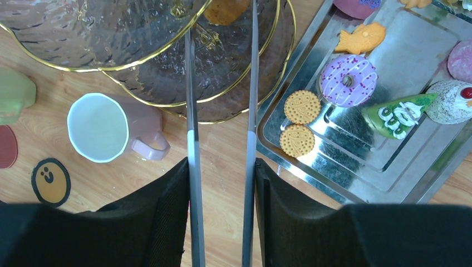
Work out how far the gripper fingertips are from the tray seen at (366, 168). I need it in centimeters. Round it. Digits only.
27
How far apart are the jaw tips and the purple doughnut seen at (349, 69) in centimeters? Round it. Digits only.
24
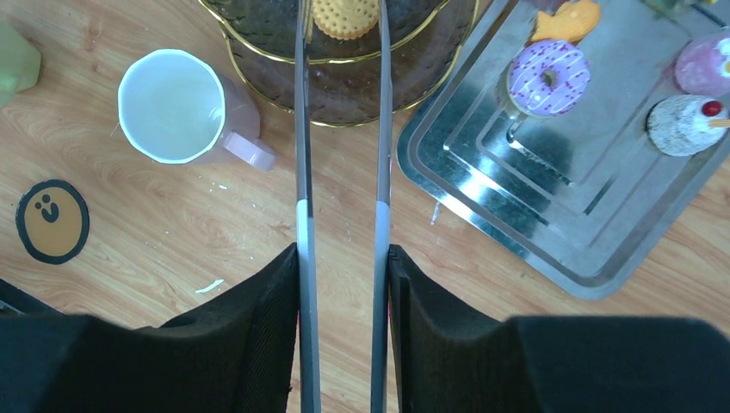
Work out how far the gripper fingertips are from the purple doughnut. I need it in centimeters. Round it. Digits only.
29
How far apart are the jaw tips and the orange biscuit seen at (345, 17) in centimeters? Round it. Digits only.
17
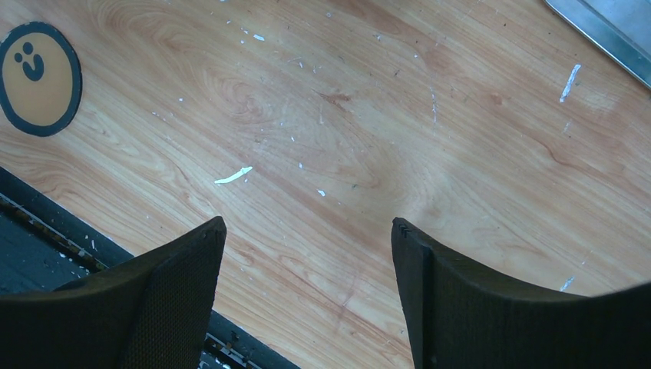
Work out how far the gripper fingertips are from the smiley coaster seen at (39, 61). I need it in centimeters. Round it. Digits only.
29
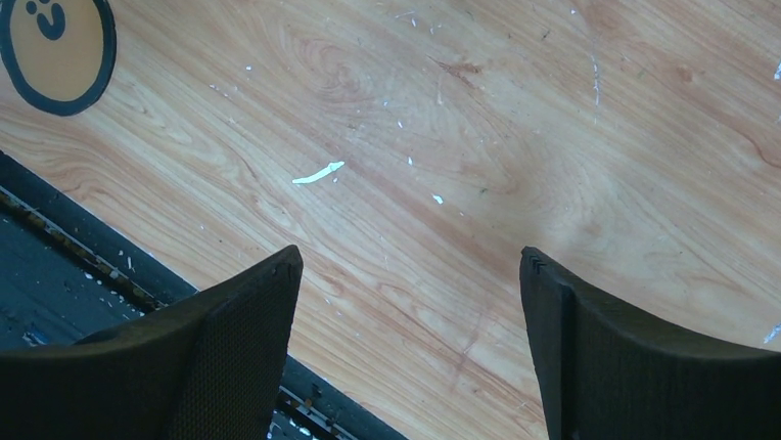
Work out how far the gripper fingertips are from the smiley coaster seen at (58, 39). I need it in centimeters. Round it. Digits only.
28
